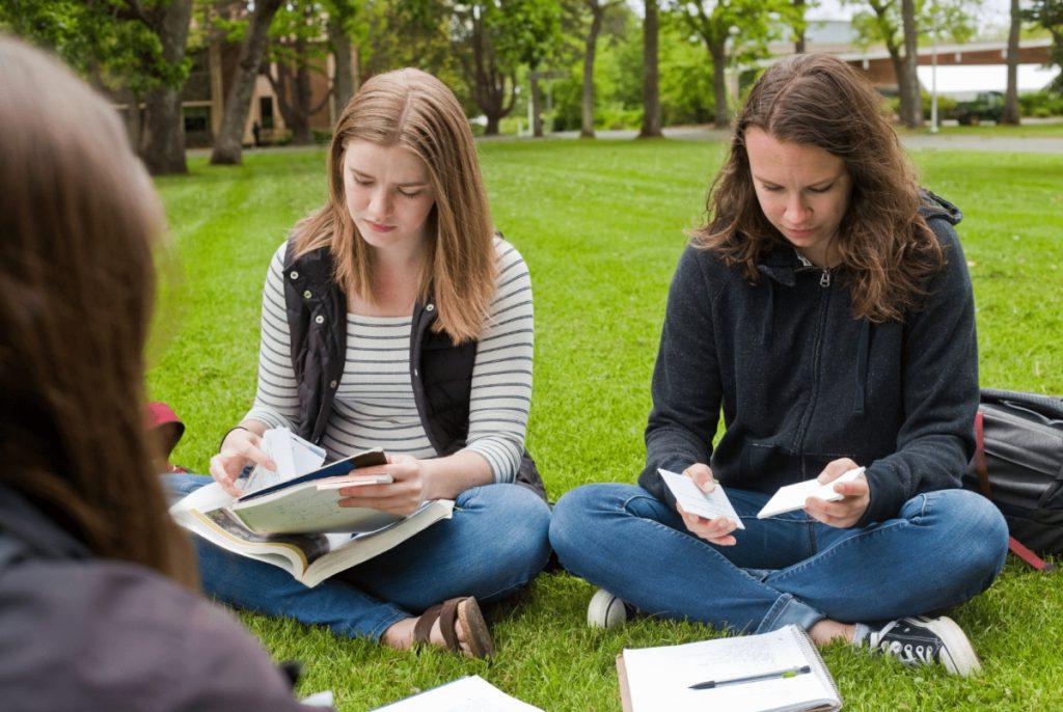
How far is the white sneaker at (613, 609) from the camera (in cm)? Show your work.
Opposite edges: (586, 613), (634, 613)
Actual span across the view ≈ 12.0 cm
Span in the image = 634 - 586 = 48 px
Focal length ≈ 1210 px
Distance from the camera = focal length · actual span / span in the image = 1210 · 12.0 / 48 = 302.5 cm
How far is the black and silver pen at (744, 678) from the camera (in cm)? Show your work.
Opposite edges: (688, 688), (811, 669)
Actual span across the view ≈ 26.1 cm
Span in the image = √((811 - 688)² + (688 - 669)²) = 124 px
Distance from the camera = focal length · actual span / span in the image = 1210 · 26.1 / 124 = 254.7 cm
